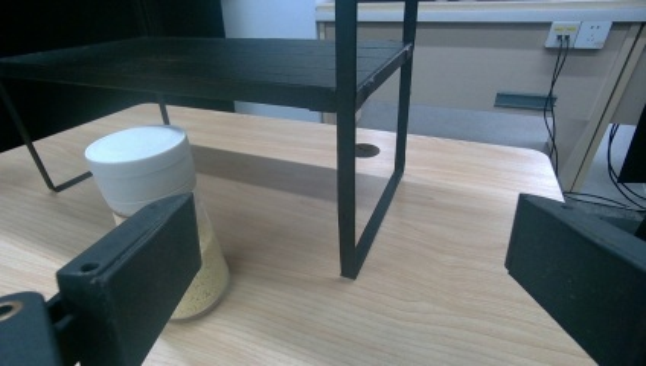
Input: Give the depth of the wall socket located at column 572, row 31 relative to the camera. Report lengths in m.
Output: Approximately 1.4 m.
Input: What's the camera's distance to point column 570, row 113? Report lengths in m.
Output: Looks like 1.5 m.
Input: Which is closer to where the photo was taken from, point column 67, row 288 or point column 617, row 20?
Output: Point column 67, row 288 is nearer the lens.
Input: Is point column 511, row 35 more than 2 m from where the picture was taken?
Output: no
Input: Tell me if point column 299, row 22 is beyond 1 m from the camera.
Output: yes
Input: Guess how far point column 468, row 31 is from the lens. Report lengths in m.
Output: Roughly 1.5 m.
Input: Distance of point column 468, row 80 from camera < 4 m?
Output: yes
